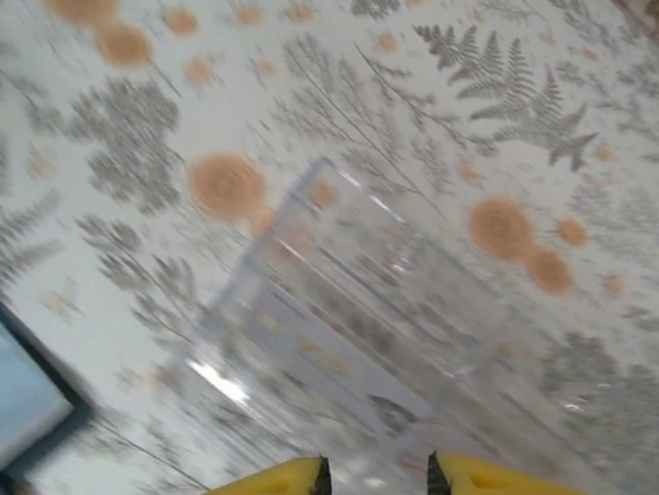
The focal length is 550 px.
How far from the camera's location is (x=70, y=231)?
28.4 cm

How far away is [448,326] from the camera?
0.311 metres

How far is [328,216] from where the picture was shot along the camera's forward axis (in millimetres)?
322

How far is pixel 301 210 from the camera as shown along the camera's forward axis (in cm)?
31.9

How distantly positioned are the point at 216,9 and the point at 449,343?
0.256m

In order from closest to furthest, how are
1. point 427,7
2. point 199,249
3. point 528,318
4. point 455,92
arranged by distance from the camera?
1. point 199,249
2. point 528,318
3. point 455,92
4. point 427,7

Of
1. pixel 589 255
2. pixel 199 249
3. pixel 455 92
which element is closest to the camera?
pixel 199 249

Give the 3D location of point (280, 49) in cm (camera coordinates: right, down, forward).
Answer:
(-3.1, -12.7, 36.0)

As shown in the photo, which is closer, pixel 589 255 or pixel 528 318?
pixel 528 318

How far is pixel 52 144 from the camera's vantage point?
300 millimetres

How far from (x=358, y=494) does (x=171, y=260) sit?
15.2 cm

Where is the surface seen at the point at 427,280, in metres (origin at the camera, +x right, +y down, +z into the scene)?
(0.058, 0.020, 0.320)

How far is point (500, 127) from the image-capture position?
15.01 inches

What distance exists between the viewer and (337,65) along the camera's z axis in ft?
1.206

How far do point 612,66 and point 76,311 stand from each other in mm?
434

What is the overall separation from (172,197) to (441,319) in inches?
6.46

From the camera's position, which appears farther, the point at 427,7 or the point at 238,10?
the point at 427,7

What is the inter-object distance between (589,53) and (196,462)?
1.380 feet

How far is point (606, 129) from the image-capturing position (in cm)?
40.9

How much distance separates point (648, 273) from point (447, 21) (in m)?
0.235

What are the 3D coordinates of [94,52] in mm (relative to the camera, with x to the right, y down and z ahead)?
(-134, -111, 328)

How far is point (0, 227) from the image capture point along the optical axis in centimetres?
27.7

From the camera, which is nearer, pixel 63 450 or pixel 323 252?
pixel 63 450
